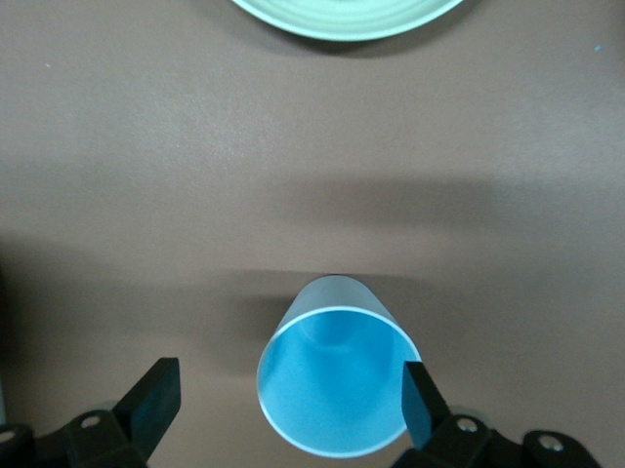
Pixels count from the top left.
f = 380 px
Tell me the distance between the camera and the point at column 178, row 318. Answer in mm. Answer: 258 mm
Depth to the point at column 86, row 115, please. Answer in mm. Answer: 232 mm
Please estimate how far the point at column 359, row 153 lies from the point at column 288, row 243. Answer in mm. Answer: 72 mm
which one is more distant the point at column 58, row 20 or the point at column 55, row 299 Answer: the point at column 55, row 299
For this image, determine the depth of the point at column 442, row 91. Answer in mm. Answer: 225 mm
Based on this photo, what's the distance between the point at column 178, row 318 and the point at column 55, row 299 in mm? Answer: 85 mm
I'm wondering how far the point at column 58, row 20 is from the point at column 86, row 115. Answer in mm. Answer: 54 mm
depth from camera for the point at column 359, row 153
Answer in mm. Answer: 233 mm
